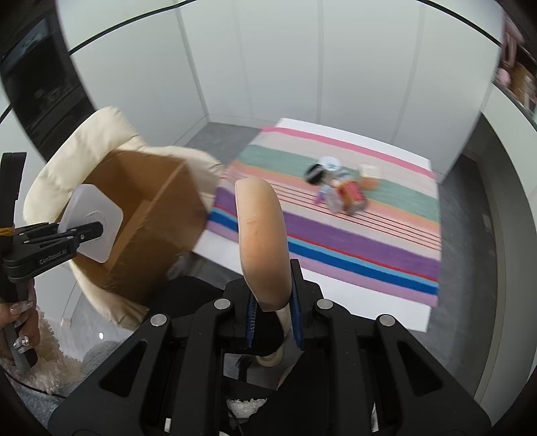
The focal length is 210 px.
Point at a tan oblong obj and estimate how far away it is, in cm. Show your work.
Location: (262, 235)
Opposite edges: (239, 246), (287, 242)
Span in the image = √((287 − 239)² + (246 − 242)²) = 48 px
Actual span ≈ 1.8 cm
Distance from the camera = focal length × actual span / span in the image = 210 × 1.8 / 48 = 7.9 cm
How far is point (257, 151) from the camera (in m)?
0.599
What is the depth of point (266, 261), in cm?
7.2
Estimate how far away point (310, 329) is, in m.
0.067
